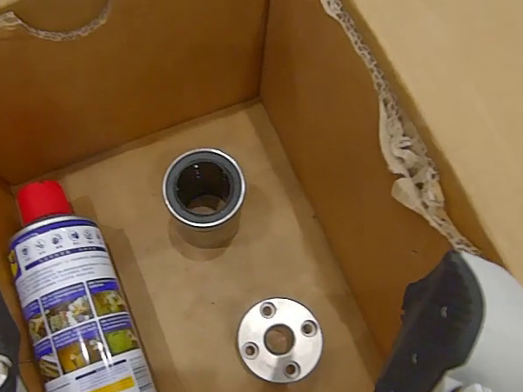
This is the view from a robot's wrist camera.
- Is the spray can nearer to the camera than the round metal flange at (280,342), or the other way round?
1. the spray can
2. the round metal flange
- 1
- Ignore everything else; how wide is the round metal flange at (280,342)?
1. 6 centimeters
2. 4 centimeters
- 1
- What's the distance to the metal cylinder at (203,182) from the camera position?
1. 50 centimeters
2. 29 centimeters
- 2
- Next, the distance between the spray can at (90,361) and the metal cylinder at (203,182).
1. 14 centimeters
2. 45 centimeters
3. 8 centimeters
4. 25 centimeters
- 1
